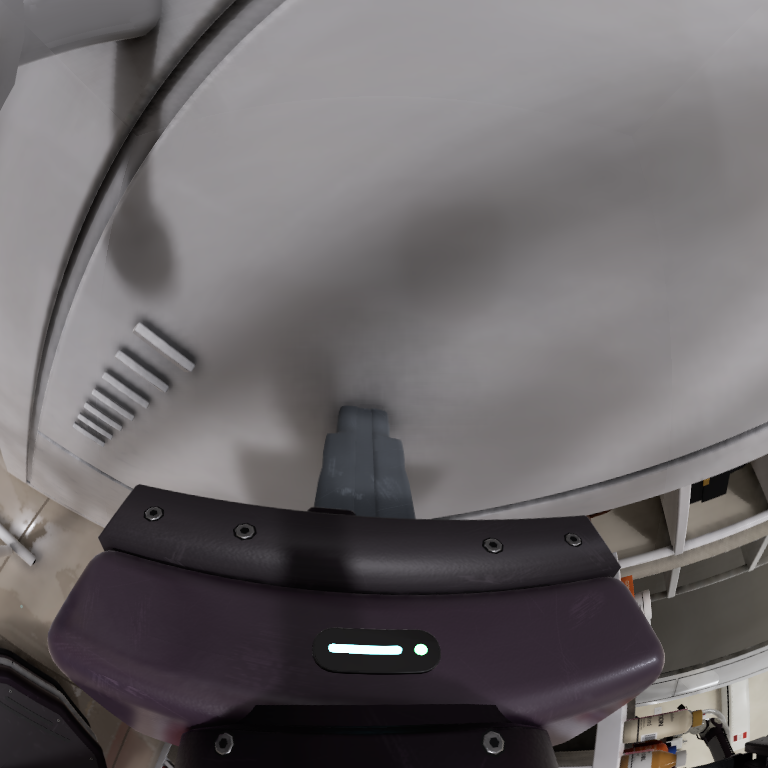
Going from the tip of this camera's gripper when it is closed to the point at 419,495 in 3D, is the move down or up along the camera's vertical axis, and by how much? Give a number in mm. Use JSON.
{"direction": "down", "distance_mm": 53}

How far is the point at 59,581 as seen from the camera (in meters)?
0.587

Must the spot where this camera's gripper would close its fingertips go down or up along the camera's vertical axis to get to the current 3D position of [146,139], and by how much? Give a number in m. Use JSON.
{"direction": "up", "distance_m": 0.086}

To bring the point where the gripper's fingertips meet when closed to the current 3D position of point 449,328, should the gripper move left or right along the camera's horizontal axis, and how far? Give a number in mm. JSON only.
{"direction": "right", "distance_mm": 31}

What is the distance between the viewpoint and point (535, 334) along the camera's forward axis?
11.2cm

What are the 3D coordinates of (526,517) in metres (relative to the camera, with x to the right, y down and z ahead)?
(0.107, 0.101, 0.250)

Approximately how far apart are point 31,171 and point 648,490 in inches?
14.58

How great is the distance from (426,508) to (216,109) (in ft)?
0.802

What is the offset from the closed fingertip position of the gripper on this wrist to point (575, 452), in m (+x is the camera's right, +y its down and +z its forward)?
(0.109, 0.018, 0.007)

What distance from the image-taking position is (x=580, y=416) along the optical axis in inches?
5.70

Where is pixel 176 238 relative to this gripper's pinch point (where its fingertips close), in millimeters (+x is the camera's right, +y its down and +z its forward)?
(-53, -61, -70)

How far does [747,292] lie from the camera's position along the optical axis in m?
0.081

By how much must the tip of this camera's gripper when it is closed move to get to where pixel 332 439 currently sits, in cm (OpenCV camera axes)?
(-0.8, 0.2, -3.7)

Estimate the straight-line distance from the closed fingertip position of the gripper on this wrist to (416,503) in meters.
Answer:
0.102

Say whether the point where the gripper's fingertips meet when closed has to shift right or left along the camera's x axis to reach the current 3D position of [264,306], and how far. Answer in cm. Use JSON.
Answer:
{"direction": "left", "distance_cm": 2.9}

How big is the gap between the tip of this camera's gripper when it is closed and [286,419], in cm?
3.6

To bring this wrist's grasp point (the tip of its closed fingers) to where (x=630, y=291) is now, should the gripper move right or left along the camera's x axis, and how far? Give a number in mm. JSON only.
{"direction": "right", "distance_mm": 86}

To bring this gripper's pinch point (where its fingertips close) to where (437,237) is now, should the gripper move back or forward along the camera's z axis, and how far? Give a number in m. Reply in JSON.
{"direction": "back", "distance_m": 0.073}

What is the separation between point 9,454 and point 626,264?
772mm

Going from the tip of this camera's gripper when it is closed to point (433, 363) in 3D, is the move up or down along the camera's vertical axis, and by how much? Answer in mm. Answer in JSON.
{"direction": "up", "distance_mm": 24}
